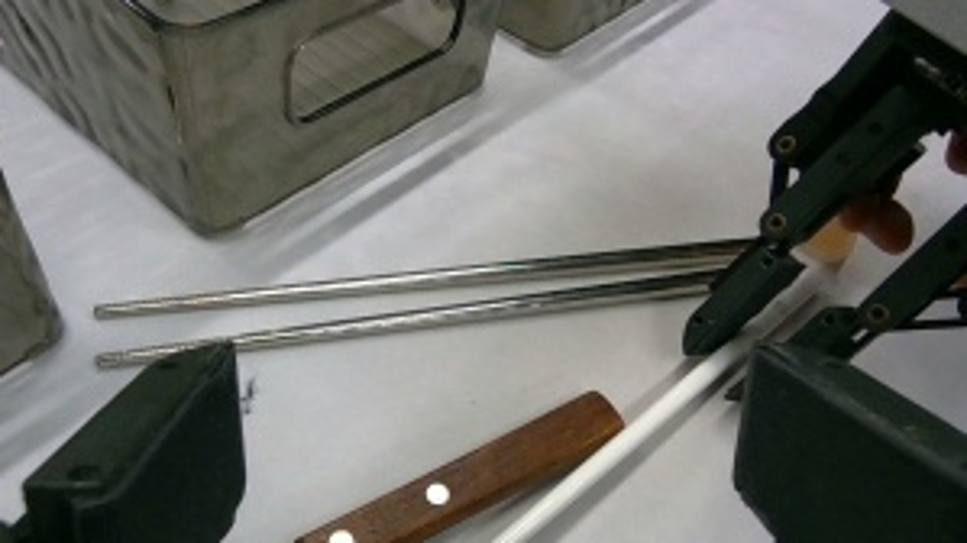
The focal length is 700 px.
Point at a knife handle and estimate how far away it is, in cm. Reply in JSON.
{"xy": [519, 460], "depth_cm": 18.9}
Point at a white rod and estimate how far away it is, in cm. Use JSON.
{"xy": [706, 373], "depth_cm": 22.2}
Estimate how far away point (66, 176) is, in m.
0.24
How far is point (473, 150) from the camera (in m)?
0.28
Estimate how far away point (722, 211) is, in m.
0.28
